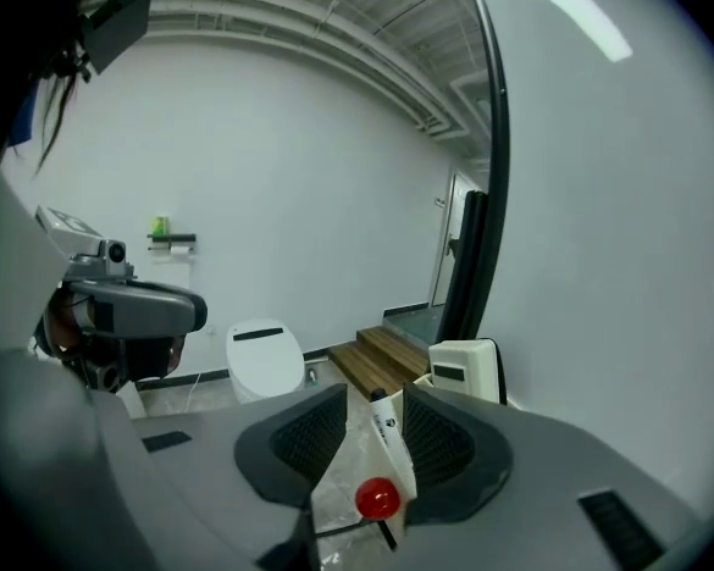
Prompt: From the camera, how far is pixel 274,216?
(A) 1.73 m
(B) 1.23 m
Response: (B) 1.23 m

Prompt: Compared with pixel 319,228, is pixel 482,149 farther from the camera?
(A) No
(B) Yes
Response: (B) Yes

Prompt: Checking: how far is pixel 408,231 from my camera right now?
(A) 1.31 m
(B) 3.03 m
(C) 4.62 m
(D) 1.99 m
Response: (D) 1.99 m

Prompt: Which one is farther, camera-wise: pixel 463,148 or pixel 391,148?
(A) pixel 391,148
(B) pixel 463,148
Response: (B) pixel 463,148

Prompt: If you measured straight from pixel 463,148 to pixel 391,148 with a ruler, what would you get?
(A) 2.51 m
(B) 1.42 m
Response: (B) 1.42 m

